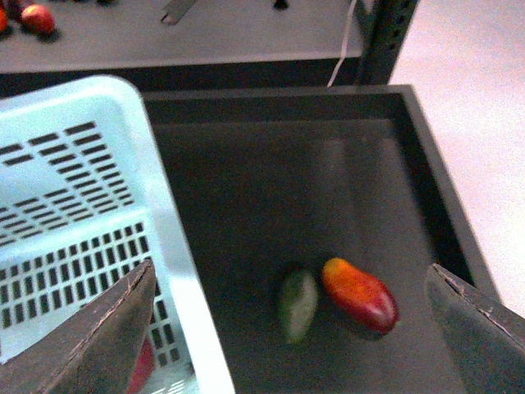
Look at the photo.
How wide do my fingers need to spread to hold the dark green oval fruit at (297, 304)? Roughly is fine.
Answer:
2 inches
Distance of the elongated red-orange fruit at (359, 295) from the lens? Roughly is fine.
Answer:
18 inches
distance camera the dark bin
Roughly is fine.
Answer:
22 inches
Length of the dark green oval fruit at (297, 304) (longest side)? Roughly is fine.
Answer:
4 inches
